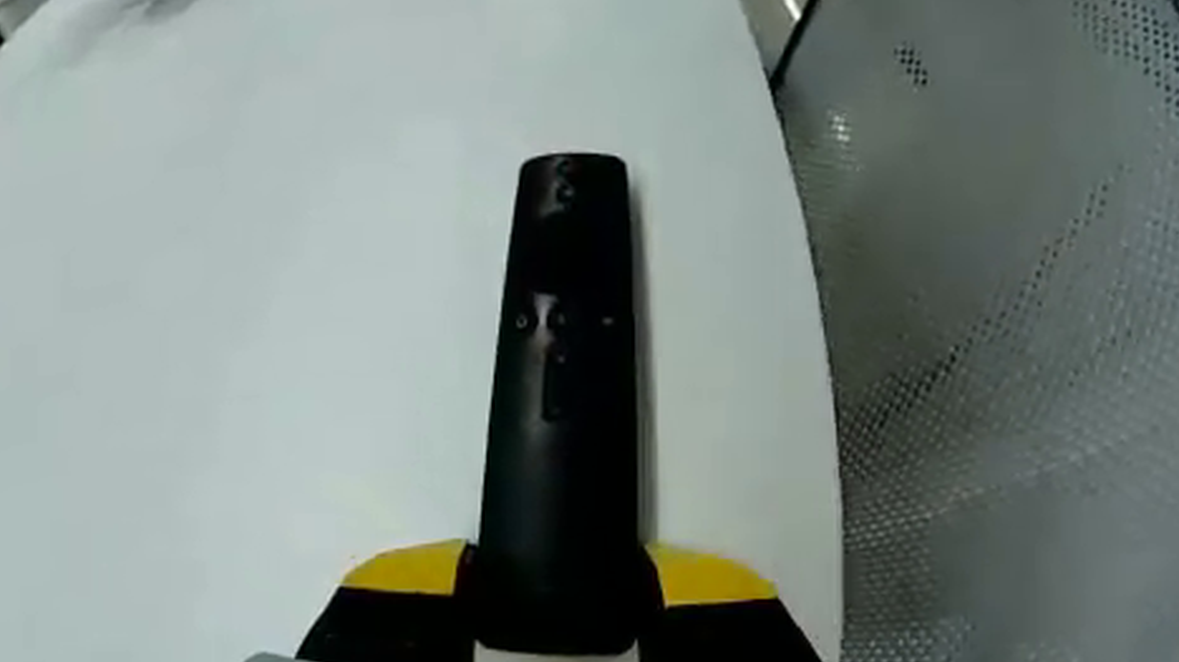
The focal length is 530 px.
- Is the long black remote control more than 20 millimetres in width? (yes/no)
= Yes
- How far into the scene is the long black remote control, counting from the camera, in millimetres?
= 101
